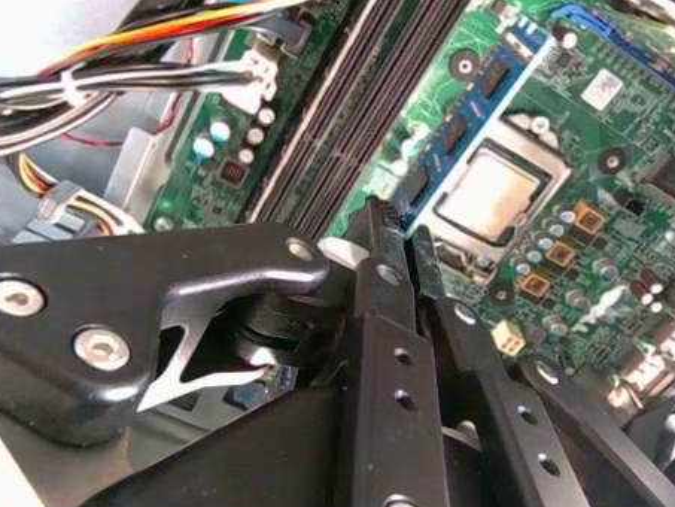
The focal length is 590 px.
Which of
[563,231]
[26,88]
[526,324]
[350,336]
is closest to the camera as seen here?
[350,336]

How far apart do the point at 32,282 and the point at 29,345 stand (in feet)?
0.039

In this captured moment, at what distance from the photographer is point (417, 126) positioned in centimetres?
23.6

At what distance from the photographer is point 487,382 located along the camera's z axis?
9.9 cm

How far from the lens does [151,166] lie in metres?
0.253

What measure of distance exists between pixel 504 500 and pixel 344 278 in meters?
0.060

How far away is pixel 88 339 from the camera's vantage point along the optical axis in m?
0.074

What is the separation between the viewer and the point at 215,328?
0.115 m

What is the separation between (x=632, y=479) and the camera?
0.097 m

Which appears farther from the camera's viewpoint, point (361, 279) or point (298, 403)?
point (361, 279)

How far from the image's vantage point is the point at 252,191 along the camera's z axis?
246 mm

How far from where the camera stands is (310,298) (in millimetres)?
116

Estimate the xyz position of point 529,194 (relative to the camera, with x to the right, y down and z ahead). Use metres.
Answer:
(0.080, -0.024, 0.244)

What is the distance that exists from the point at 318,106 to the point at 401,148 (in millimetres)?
39

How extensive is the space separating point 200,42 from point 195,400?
186mm

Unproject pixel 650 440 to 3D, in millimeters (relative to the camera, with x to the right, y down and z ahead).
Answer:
(130, 78, 238)

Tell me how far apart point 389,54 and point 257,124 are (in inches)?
2.22

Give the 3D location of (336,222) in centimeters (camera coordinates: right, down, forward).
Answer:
(-0.1, -1.3, 25.6)

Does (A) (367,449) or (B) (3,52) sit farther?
(B) (3,52)

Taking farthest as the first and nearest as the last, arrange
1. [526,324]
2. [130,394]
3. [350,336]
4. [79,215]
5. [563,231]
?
[526,324] → [563,231] → [79,215] → [350,336] → [130,394]

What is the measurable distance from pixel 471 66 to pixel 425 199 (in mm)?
86

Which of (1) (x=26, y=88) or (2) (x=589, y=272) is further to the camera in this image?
(2) (x=589, y=272)

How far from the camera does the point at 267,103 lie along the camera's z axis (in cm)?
22.6
